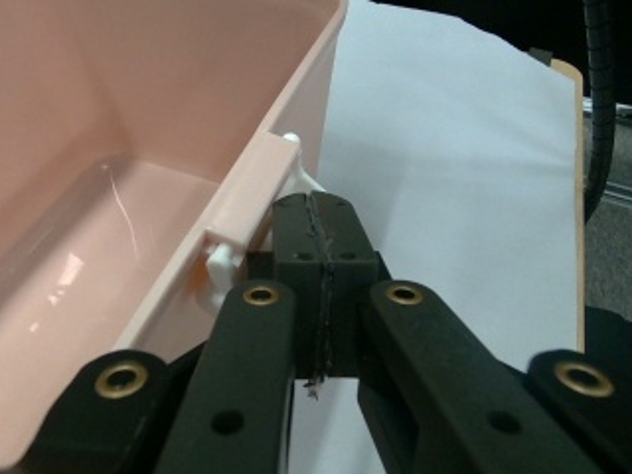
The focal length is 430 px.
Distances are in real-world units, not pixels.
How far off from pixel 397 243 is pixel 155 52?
16.3cm

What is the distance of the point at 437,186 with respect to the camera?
28.0 cm

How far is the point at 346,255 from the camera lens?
0.085 m

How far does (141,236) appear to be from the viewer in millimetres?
234

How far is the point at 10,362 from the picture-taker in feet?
0.605

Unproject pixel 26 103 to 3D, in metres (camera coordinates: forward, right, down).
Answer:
(0.206, -0.148, -0.068)

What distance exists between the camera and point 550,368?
0.064 metres

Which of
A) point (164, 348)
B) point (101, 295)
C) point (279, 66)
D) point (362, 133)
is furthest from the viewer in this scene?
point (362, 133)

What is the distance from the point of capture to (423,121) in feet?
1.054

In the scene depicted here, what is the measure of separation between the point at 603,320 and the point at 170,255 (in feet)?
1.123

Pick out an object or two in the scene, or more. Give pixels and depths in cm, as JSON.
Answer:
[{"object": "white latch", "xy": [293, 172], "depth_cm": 9.9}]

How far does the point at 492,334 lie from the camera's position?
21.9cm

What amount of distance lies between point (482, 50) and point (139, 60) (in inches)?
12.14

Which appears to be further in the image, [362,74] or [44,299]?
[362,74]

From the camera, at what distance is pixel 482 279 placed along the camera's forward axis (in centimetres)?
23.9

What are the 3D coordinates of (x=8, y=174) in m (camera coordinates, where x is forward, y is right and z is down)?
(0.209, -0.159, -0.032)

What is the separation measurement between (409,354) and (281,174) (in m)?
0.047

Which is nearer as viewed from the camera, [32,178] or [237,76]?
[237,76]
